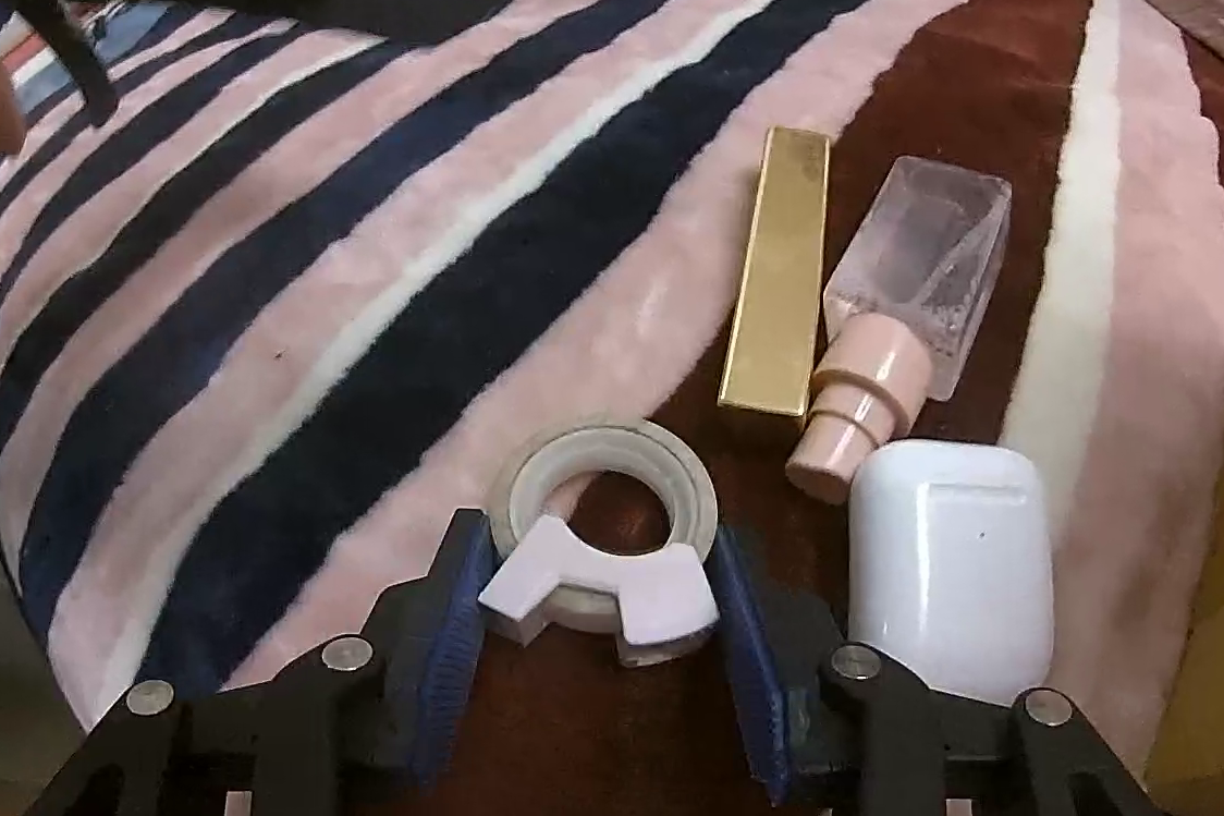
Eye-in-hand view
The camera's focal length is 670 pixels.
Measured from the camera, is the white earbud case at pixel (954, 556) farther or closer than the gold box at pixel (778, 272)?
closer
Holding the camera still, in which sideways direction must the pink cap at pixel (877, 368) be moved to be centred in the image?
left
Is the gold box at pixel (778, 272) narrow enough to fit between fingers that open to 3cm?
Yes.
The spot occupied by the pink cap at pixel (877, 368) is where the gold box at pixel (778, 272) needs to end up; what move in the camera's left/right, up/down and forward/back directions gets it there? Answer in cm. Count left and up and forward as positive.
-1.5, -2.2, -2.1
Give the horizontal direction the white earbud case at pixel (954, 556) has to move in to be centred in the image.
left
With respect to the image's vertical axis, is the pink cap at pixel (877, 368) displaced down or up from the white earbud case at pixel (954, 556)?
up
